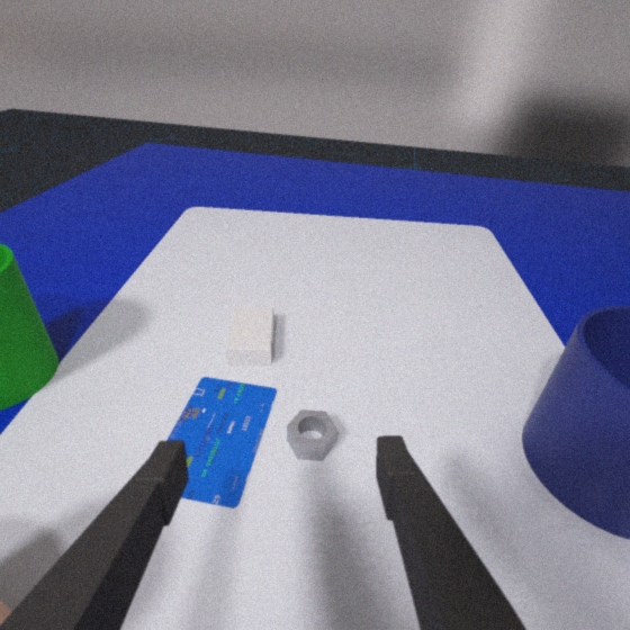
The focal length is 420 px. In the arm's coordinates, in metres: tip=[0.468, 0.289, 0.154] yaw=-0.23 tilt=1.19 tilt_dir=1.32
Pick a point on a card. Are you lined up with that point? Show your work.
Card: pixel (222, 438)
Going straight down, the gripper lands at: (282, 567)
Gap right in the image ≈ -0.038 m
Gap up in the image ≈ 0.071 m
Image right, in the arm's axes = (cos(yaw), sin(yaw)) = (cos(-0.23), sin(-0.23)) = (0.974, -0.228)
Image up, in the arm's axes = (-sin(yaw), cos(yaw)) = (0.228, 0.974)
Move = gap right * image right + gap up * image up = -0.038 * (0.974, -0.228) + 0.071 * (0.228, 0.974) = (-0.021, 0.078) m
New position = tip + move = (0.468, 0.289) + (-0.021, 0.078) = (0.447, 0.367) m
Distance to move = sqrt((-0.021)^2 + 0.078^2) = 0.081 m
Lined up (within 0.02 m)? 0.081 >= 0.02, so no
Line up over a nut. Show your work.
Nut: pixel (316, 424)
Going straight down, the gripper lands at: (282, 567)
Gap right in the image ≈ 0.018 m
Gap up in the image ≈ 0.077 m
Image right, in the arm's axes = (cos(yaw), sin(yaw)) = (cos(-0.23), sin(-0.23)) = (0.974, -0.228)
Image up, in the arm's axes = (-sin(yaw), cos(yaw)) = (0.228, 0.974)
Move = gap right * image right + gap up * image up = 0.018 * (0.974, -0.228) + 0.077 * (0.228, 0.974) = (0.035, 0.071) m
New position = tip + move = (0.468, 0.289) + (0.035, 0.071) = (0.503, 0.360) m
Distance to move = sqrt(0.035^2 + 0.071^2) = 0.079 m
Lined up before moving (within 0.02 m)? 0.079 >= 0.02, so no
